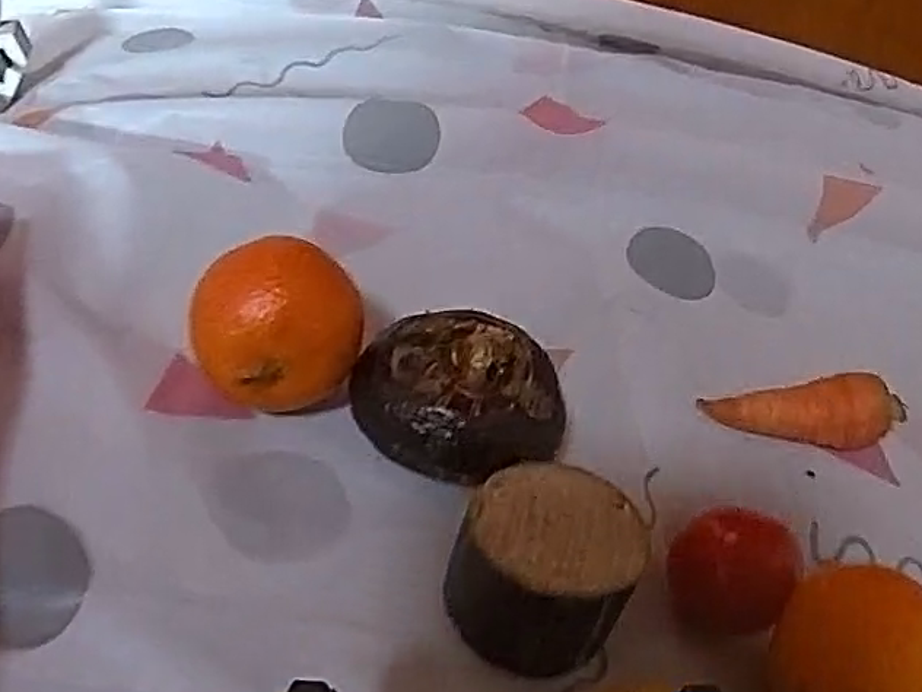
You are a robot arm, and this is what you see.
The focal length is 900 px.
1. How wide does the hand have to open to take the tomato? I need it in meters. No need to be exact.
0.03 m
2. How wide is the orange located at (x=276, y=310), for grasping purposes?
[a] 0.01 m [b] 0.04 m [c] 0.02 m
b
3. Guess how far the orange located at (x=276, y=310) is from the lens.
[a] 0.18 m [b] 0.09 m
a
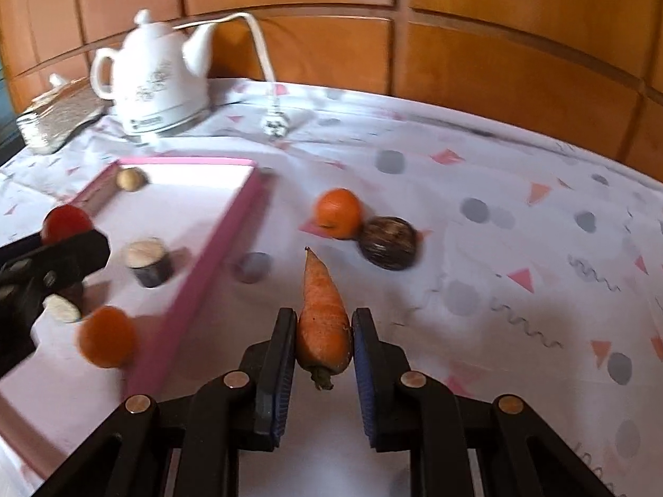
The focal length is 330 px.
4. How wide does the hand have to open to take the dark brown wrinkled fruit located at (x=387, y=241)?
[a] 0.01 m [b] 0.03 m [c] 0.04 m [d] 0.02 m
c
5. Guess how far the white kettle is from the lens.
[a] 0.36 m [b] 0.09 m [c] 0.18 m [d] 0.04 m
a
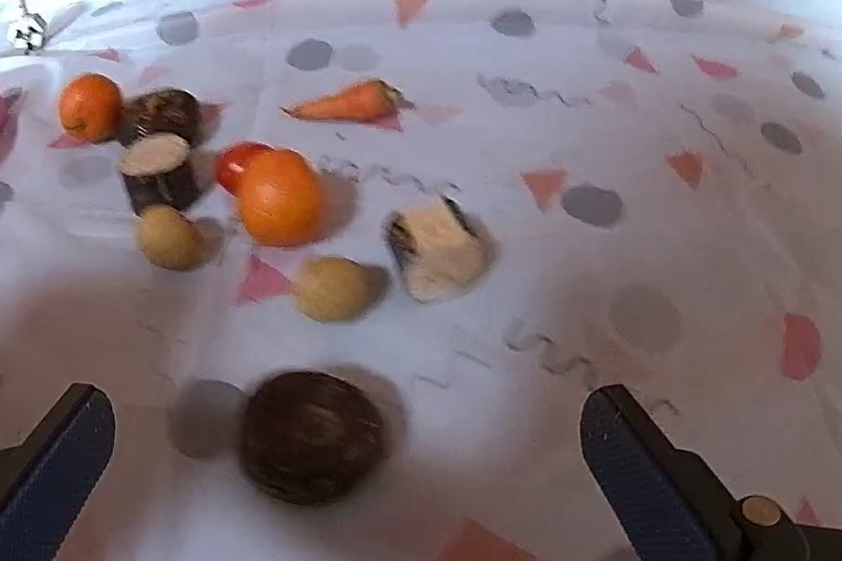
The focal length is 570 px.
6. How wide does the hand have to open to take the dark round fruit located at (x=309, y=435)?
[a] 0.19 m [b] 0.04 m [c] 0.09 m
b
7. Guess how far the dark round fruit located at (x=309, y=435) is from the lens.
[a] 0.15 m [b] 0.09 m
a
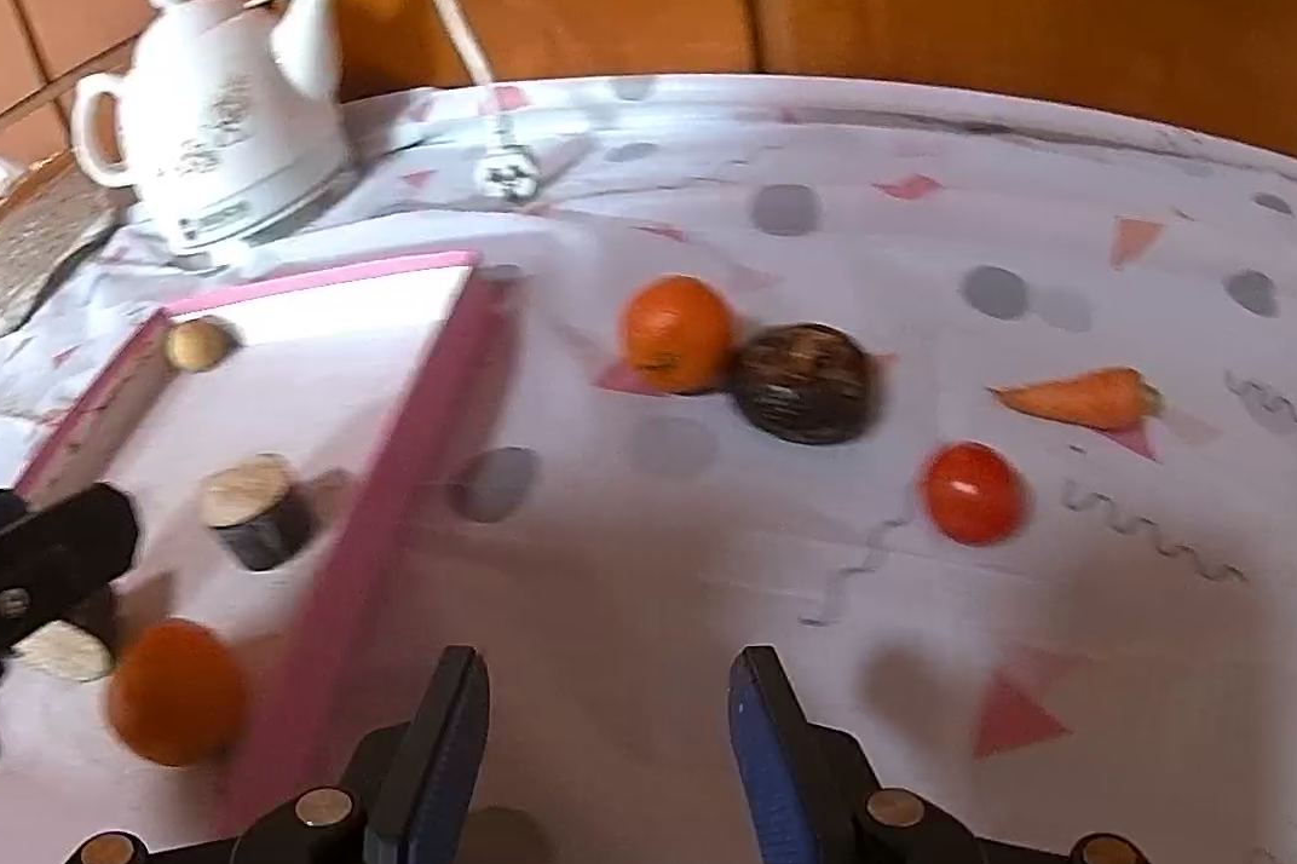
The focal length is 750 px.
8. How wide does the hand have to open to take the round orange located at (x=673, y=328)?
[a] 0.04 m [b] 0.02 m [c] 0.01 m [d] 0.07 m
a
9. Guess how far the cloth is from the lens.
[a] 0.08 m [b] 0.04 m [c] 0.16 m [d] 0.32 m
c
